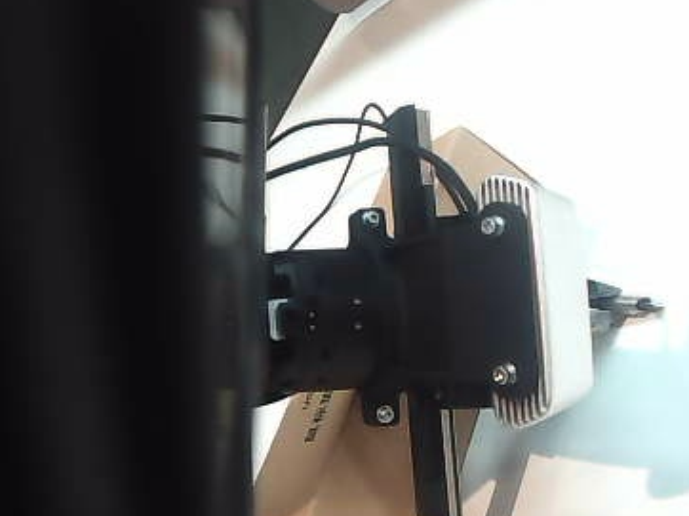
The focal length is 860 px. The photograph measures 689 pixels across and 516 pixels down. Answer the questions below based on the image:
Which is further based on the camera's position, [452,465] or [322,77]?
[322,77]

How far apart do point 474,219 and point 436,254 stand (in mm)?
22

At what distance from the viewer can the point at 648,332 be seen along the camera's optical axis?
36.7 centimetres

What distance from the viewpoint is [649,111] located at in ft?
1.508

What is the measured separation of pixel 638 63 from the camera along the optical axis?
1.627 ft

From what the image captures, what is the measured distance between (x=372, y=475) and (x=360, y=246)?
11.8 centimetres

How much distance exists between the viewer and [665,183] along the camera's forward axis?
1.364 ft

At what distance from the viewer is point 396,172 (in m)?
0.341

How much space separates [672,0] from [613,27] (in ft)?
0.139

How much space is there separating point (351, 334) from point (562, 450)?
11.4cm

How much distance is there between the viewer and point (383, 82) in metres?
0.860

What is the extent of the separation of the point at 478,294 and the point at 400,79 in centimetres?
57.3

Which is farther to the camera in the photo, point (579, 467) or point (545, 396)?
point (579, 467)

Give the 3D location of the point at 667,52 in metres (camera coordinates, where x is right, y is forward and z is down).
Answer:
(0.170, 0.479, -0.108)

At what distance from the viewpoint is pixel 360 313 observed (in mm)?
316

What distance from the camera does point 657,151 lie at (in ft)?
1.423

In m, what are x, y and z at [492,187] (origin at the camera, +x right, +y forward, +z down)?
(0.046, 0.276, -0.022)

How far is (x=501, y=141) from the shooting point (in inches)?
22.64

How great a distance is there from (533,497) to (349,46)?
77.0cm

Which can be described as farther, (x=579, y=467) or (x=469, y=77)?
(x=469, y=77)

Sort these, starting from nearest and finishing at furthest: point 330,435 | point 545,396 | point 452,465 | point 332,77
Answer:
point 545,396 < point 452,465 < point 330,435 < point 332,77

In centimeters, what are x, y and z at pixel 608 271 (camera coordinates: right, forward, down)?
(12.1, 41.0, 0.6)

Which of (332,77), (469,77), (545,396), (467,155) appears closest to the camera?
(545,396)
